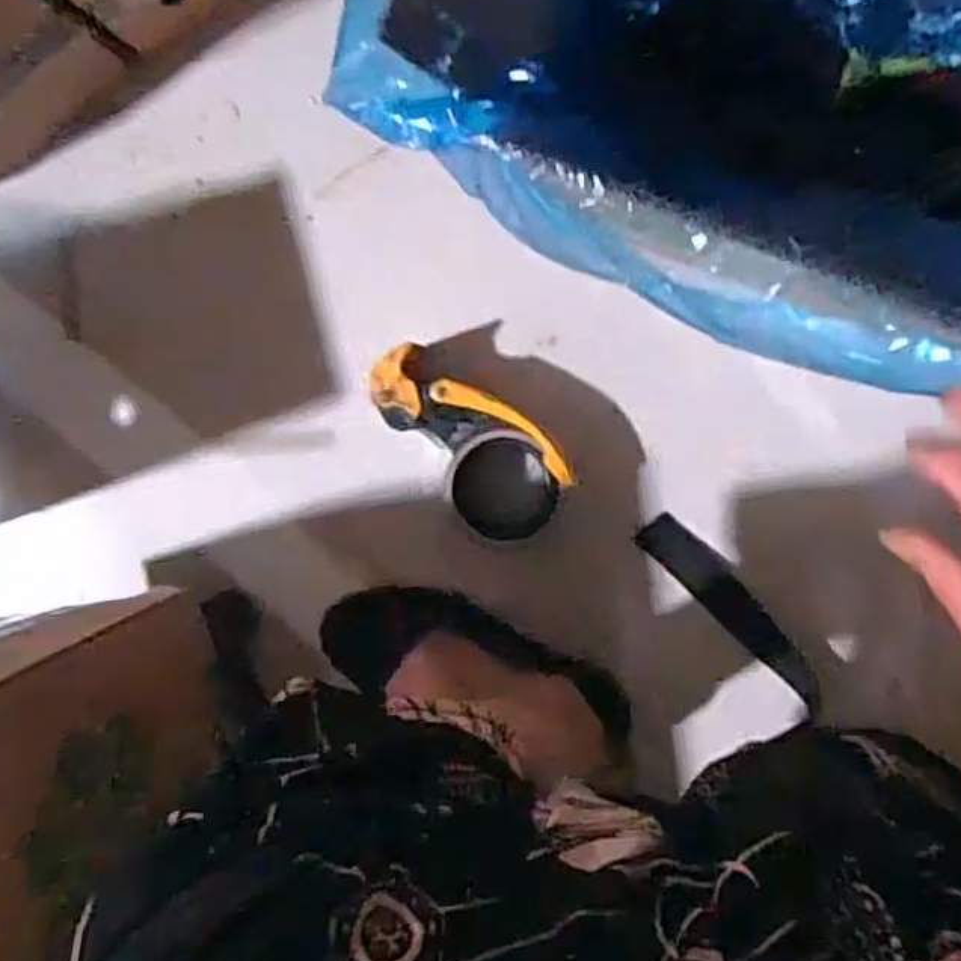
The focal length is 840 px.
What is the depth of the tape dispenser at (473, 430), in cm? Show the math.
Edge pixels: (400, 344), (543, 529)
Physical size ≈ 16.9 cm
Size in the image = √((543 − 400)² + (529 − 344)²) = 234 px
Depth = focal length × physical size ÷ size in the image = 840 × 16.9 ÷ 234 = 60.7 cm
